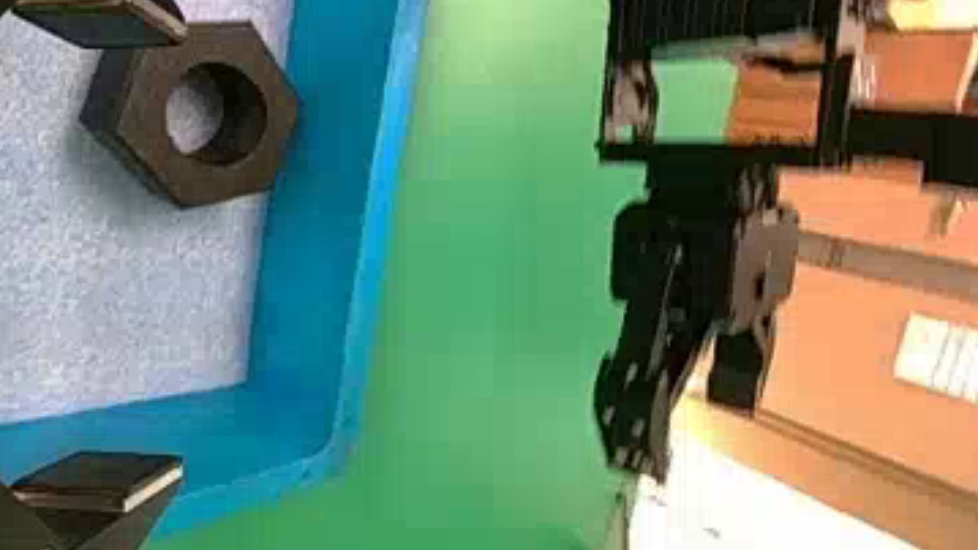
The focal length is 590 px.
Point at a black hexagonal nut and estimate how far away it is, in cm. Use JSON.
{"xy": [230, 170], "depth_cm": 31.2}
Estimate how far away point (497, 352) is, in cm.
60.8
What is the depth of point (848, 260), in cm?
207.6
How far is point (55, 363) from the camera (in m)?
0.303
